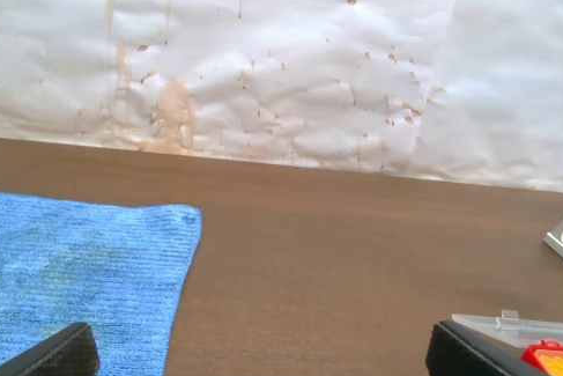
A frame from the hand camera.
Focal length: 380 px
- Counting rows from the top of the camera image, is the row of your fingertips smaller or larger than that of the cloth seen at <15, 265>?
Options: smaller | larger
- larger
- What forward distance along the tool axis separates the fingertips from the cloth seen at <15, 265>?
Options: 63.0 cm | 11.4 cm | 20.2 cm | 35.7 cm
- 20.2 cm
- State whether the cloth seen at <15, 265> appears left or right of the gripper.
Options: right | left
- left
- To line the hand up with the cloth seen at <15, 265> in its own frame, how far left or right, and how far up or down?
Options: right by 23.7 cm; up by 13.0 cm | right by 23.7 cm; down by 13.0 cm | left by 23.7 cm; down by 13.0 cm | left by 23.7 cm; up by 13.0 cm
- left by 23.7 cm; down by 13.0 cm
